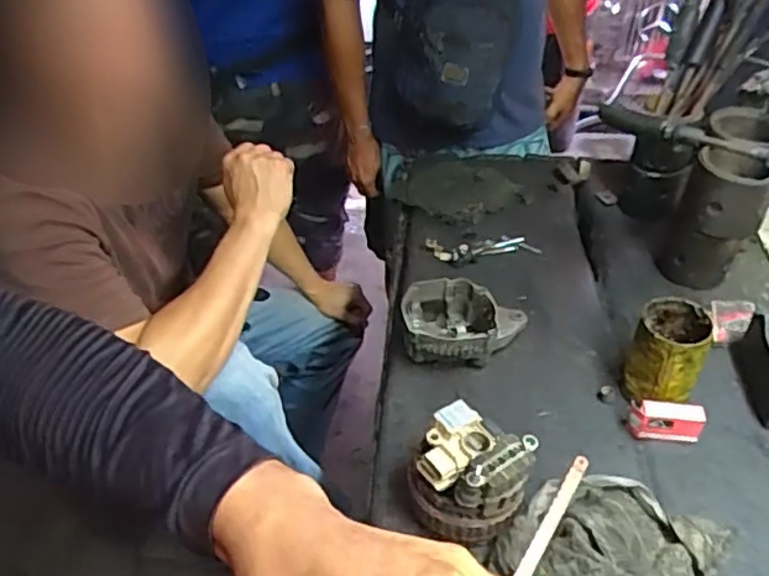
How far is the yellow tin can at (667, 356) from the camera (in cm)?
77.7
